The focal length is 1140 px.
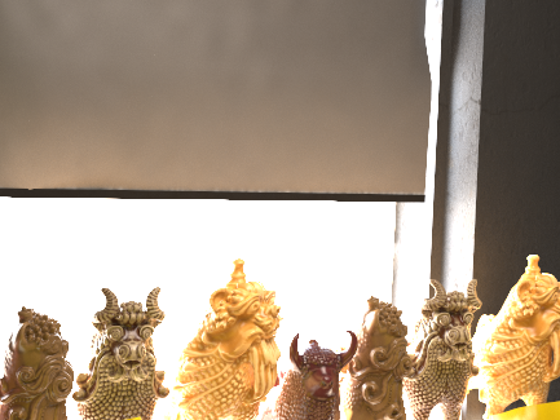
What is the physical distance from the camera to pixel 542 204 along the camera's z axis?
4.32 m

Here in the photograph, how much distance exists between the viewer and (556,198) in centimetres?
435

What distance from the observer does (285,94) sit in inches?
160

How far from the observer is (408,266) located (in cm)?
454

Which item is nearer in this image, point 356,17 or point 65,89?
point 65,89

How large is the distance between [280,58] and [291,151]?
1.11 ft

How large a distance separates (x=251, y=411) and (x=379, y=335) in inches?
18.0

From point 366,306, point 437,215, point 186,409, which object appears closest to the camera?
point 186,409

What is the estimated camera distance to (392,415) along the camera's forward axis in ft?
11.9

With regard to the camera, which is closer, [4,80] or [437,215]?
[4,80]

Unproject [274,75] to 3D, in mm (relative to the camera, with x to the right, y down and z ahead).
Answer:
(-19, -478, 4046)

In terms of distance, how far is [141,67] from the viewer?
12.6ft

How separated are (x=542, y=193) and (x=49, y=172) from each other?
183cm

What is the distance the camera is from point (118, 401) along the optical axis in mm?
3301

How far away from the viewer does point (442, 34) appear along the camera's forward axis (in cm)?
433

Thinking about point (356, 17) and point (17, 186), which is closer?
point (17, 186)

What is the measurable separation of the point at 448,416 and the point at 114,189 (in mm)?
1331

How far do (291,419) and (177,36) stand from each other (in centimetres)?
133

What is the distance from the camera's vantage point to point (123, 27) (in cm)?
381

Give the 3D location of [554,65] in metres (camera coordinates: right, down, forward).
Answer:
(1.05, -0.55, 4.29)

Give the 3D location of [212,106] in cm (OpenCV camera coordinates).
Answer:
(-23, -36, 396)

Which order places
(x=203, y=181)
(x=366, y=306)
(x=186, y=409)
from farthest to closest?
(x=203, y=181), (x=366, y=306), (x=186, y=409)

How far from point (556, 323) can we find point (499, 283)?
20.6 inches
